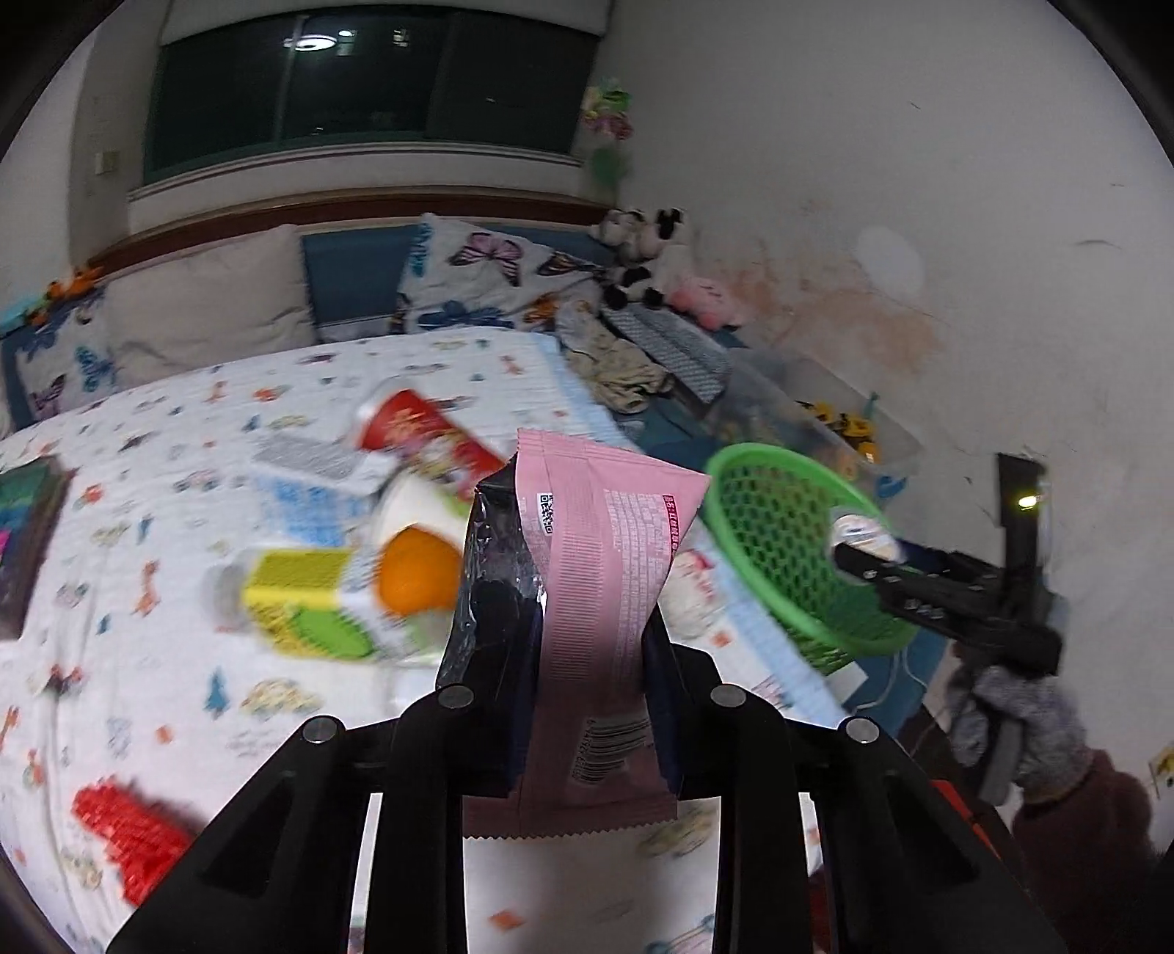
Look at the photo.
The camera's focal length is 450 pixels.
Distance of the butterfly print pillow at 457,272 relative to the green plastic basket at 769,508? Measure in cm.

About 99.4cm

